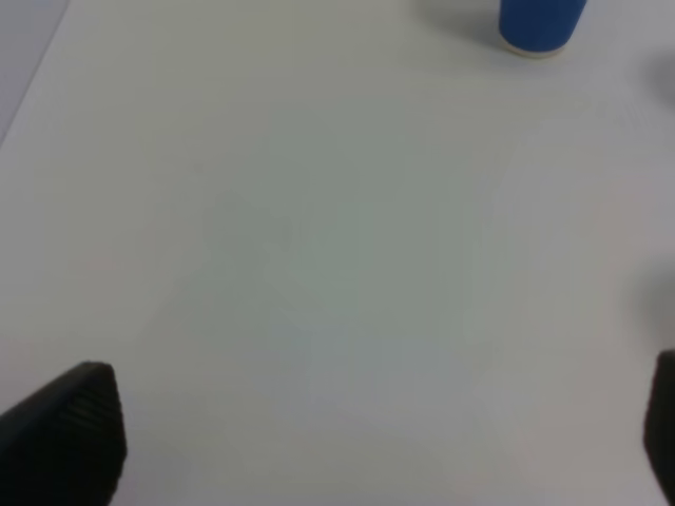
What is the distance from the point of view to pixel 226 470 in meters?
0.297

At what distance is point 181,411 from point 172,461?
0.080ft

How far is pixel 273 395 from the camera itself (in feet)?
1.047

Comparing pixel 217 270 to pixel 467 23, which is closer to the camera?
pixel 217 270

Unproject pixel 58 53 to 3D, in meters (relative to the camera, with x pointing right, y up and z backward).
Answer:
(-0.213, 0.152, -0.483)

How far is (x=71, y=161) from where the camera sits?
418mm

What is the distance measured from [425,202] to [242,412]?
16.9 cm

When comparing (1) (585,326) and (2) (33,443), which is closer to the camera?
(2) (33,443)

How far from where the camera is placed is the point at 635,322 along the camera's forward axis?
0.344 metres

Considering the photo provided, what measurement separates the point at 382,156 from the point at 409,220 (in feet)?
0.181

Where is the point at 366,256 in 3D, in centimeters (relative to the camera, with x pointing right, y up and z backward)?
(1.3, 0.0, -37.1)

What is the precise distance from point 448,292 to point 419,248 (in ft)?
0.112

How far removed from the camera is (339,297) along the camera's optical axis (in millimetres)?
355

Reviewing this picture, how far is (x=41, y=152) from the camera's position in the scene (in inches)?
16.69

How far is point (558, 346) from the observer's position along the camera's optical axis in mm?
336

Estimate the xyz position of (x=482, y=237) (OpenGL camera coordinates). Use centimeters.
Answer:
(8.2, 1.1, -37.8)

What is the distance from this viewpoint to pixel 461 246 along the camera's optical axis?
0.375 metres

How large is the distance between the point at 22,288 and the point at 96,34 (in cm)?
23.2

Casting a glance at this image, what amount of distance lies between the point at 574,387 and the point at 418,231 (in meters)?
0.123

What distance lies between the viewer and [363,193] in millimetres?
399

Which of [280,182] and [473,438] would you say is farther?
[280,182]

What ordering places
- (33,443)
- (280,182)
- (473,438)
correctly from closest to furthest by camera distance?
1. (33,443)
2. (473,438)
3. (280,182)

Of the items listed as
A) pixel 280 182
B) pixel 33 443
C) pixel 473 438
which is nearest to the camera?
pixel 33 443
